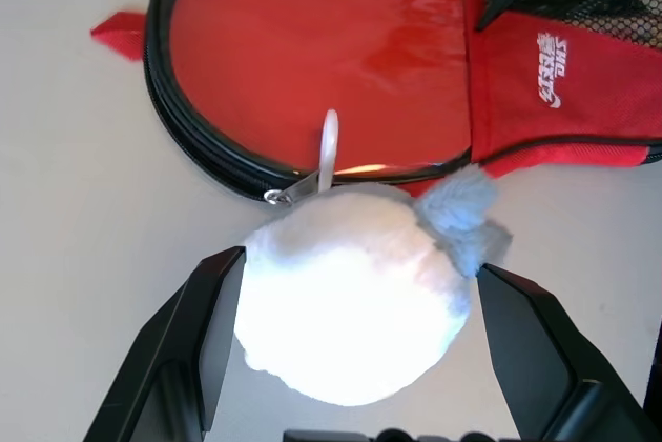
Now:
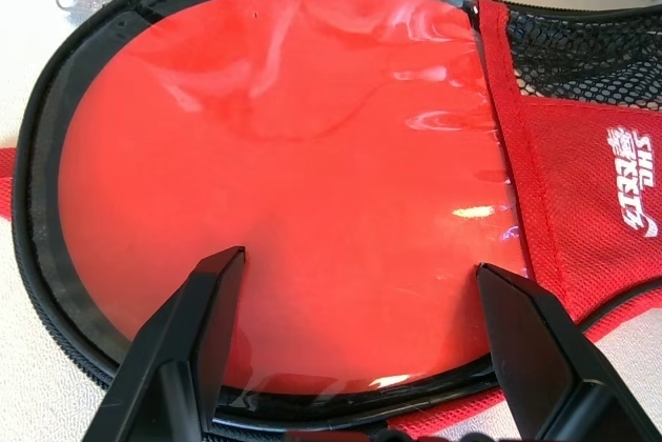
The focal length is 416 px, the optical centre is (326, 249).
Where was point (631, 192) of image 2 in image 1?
[547, 77]
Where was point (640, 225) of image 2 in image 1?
[549, 99]
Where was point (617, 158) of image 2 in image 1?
[541, 53]
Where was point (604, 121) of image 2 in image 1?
[537, 28]
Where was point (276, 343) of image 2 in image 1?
[303, 153]
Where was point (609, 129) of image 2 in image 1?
[539, 33]
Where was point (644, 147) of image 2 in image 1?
[561, 48]
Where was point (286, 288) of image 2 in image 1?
[310, 121]
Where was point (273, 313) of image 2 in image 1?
[302, 135]
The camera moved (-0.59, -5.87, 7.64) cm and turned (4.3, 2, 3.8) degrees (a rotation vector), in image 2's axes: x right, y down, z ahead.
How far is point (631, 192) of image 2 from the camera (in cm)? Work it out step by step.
Same point in image 1: (547, 77)
Lens distortion: small
Without the rotation = (547, 77) rotated by (-4.3, -2, -3.8) degrees = (513, 102)
Parallax in x = 513 - 631 = -118 px
Pixels from centre = 513 - 326 = 187 px
Depth = (focal length * move right - pixels from centre * move ahead) / parallax = (416 * (-0.59) - 187 * 7.64) / (-118) = (-245.44 - 1428.68) / (-118) = -1674.12 / (-118) = 14.2 cm
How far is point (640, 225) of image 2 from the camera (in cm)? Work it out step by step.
Same point in image 1: (549, 99)
Lens distortion: small
Without the rotation = (549, 99) rotated by (-4.3, -2, -3.8) degrees = (517, 122)
Parallax in x = 517 - 640 = -123 px
Pixels from centre = 517 - 326 = 191 px
Depth = (focal length * move right - pixels from centre * move ahead) / parallax = (416 * (-0.59) - 191 * 7.64) / (-123) = (-245.44 - 1459.24) / (-123) = -1704.68 / (-123) = 13.9 cm
